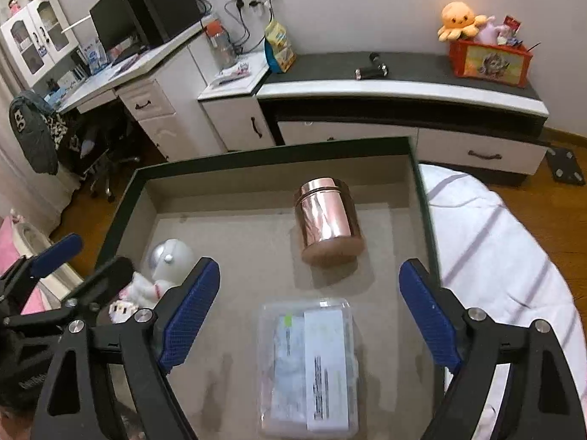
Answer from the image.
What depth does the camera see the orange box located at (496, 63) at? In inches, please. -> Maybe 27.9 inches.
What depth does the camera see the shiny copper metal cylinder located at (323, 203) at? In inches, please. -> Maybe 7.1 inches.
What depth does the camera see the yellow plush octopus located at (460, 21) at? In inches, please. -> Maybe 26.5 inches.
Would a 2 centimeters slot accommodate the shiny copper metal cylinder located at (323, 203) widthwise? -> no
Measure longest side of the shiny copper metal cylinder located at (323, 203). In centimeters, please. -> Looks like 6.5 centimeters.
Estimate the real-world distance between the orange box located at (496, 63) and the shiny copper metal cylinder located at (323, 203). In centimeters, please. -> 100.8 centimeters or so.
